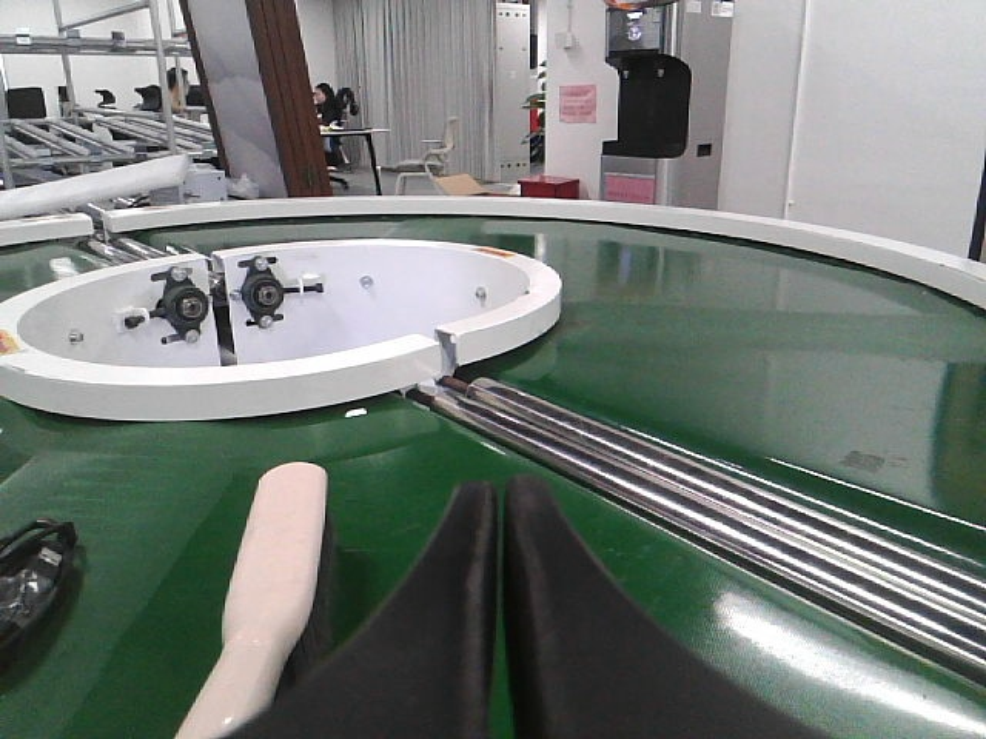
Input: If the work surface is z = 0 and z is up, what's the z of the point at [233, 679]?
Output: 0.065 m
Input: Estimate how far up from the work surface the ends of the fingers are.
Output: 0.188 m
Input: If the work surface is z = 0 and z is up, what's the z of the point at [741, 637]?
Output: 0.000 m
